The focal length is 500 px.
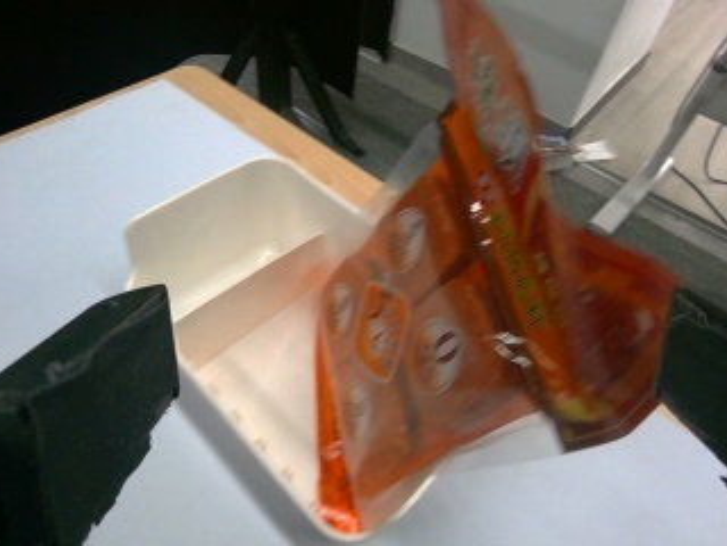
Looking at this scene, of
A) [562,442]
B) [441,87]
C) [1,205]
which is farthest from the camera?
[441,87]

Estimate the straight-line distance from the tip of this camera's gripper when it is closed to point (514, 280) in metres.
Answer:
0.109

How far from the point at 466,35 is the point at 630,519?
12.10 inches

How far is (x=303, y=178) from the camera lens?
1.178 ft

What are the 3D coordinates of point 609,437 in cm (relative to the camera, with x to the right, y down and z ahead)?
(8.4, 5.6, 16.6)

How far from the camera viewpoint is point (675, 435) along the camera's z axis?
0.353 meters

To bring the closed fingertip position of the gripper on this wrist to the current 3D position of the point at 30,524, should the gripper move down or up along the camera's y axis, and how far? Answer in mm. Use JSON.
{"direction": "down", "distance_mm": 22}

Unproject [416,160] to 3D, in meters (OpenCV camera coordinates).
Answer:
(0.031, -0.064, 0.282)

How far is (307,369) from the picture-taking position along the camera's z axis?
1.169ft

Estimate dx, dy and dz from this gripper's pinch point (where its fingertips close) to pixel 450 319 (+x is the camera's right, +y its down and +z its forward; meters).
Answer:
(0.030, 0.015, 0.118)

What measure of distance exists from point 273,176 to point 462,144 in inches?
6.77

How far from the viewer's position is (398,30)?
6.054 ft

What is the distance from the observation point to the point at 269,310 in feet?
1.213

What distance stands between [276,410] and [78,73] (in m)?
1.041

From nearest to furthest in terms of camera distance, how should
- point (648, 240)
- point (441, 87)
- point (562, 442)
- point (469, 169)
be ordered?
point (562, 442)
point (469, 169)
point (648, 240)
point (441, 87)

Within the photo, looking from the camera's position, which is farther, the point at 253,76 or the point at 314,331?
the point at 253,76

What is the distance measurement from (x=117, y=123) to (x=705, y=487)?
60.7 cm

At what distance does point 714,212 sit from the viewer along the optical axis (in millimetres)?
1519

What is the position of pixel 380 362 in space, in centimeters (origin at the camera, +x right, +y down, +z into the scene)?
(0.9, 4.9, 27.2)

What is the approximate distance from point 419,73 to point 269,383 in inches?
70.39

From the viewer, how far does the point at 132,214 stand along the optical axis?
0.441 metres

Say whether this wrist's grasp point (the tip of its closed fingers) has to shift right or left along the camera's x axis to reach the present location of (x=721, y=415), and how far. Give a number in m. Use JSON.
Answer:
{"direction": "right", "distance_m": 0.043}

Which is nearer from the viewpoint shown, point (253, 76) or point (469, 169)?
point (469, 169)

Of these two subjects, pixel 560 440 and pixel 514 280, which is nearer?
pixel 560 440

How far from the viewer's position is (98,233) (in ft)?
1.392

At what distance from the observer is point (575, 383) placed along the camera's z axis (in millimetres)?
177

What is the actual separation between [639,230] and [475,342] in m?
1.459
